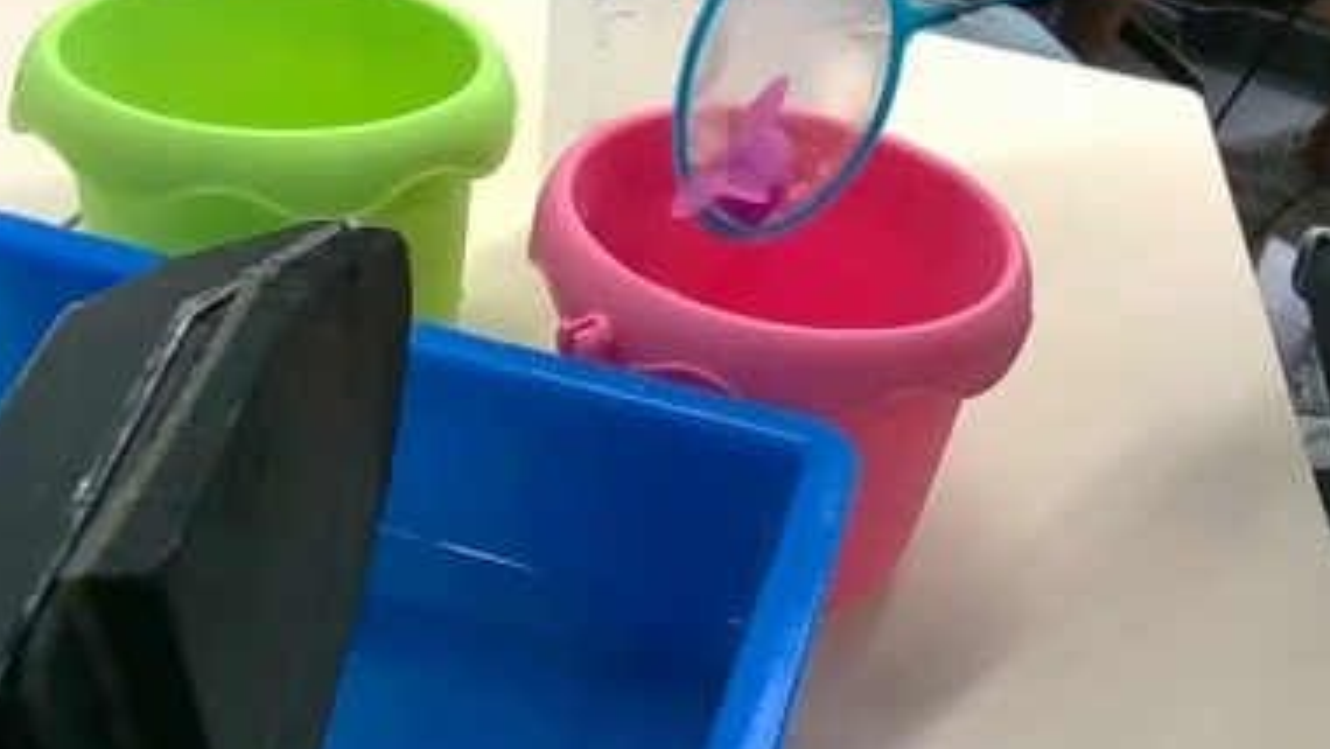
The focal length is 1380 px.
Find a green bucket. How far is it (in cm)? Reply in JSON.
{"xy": [218, 148], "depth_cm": 30.6}
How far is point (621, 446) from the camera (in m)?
0.276
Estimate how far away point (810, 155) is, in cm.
33.8
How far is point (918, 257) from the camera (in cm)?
36.5
